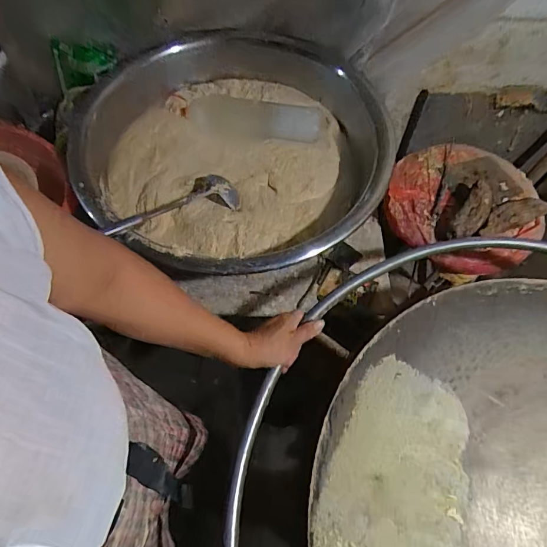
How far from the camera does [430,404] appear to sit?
0.513 meters

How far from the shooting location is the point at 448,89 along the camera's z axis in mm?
1003

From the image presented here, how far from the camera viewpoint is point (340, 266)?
847 millimetres

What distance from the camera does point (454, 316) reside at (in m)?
0.572

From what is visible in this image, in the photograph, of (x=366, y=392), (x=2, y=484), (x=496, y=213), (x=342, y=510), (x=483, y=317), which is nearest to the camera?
(x=2, y=484)

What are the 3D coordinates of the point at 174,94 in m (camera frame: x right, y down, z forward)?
(-0.234, -0.423, 0.956)

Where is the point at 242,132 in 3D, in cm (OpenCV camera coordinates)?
(-7.0, -32.0, 91.9)

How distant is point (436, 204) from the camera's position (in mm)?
831

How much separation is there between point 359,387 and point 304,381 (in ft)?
1.906

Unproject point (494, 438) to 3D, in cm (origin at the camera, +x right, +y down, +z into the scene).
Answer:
(27.0, 20.1, 49.5)

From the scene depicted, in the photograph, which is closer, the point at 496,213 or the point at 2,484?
the point at 2,484

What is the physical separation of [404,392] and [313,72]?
0.743 metres

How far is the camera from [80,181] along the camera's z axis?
0.714 meters

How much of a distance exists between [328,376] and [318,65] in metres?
0.753

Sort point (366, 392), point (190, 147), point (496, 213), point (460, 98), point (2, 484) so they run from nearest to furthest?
point (2, 484) < point (366, 392) < point (496, 213) < point (190, 147) < point (460, 98)

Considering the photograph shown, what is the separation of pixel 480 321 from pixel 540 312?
9.2 cm

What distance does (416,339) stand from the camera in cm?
55.5

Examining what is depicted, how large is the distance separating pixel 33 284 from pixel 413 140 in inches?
45.35

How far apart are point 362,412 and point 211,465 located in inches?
38.85

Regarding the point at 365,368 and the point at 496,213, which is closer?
the point at 365,368

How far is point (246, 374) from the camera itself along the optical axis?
1.393 meters

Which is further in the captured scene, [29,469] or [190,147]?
[190,147]

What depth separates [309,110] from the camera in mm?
939
